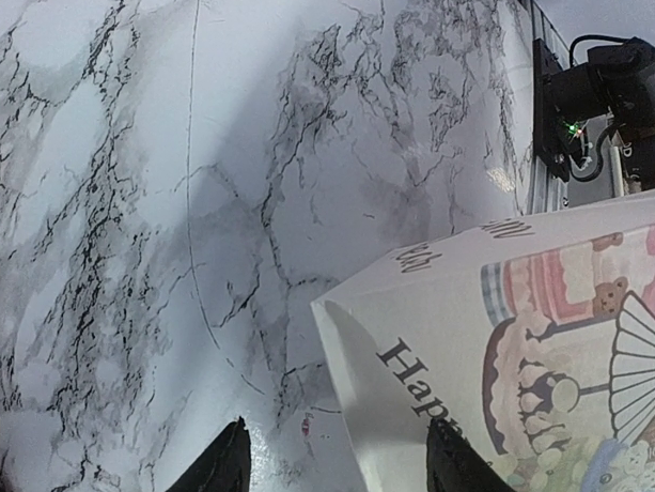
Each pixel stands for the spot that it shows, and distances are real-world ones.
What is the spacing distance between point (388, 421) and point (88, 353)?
0.115 m

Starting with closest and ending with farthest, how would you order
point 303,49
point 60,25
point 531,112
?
1. point 60,25
2. point 303,49
3. point 531,112

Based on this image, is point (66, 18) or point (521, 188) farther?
point (521, 188)

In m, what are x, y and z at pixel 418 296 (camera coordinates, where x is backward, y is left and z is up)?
(-0.090, -0.023, -0.013)

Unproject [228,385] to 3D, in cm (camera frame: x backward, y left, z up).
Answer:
(-14.5, 4.3, -6.0)

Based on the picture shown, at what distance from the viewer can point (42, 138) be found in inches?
4.47

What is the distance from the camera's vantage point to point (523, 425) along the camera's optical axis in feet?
0.262

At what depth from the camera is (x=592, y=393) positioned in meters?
0.072

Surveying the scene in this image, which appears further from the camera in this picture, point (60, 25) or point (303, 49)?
point (303, 49)

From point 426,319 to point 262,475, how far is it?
0.121m

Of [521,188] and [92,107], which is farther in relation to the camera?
[521,188]

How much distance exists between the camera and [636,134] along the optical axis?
1.574 ft

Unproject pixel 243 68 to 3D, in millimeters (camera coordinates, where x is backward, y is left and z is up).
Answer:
(-163, 42, 88)

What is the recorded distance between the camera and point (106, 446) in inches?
4.50

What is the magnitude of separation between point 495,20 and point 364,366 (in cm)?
38.4

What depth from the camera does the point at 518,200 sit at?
27.3 centimetres

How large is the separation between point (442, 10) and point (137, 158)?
27.4 cm

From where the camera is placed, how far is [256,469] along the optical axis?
0.145 metres

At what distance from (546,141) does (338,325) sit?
32.9cm

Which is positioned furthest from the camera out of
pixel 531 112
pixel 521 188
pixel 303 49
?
pixel 531 112

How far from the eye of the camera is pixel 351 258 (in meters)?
0.183

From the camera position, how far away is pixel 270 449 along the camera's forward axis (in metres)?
0.150

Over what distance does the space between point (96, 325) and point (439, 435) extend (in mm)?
128
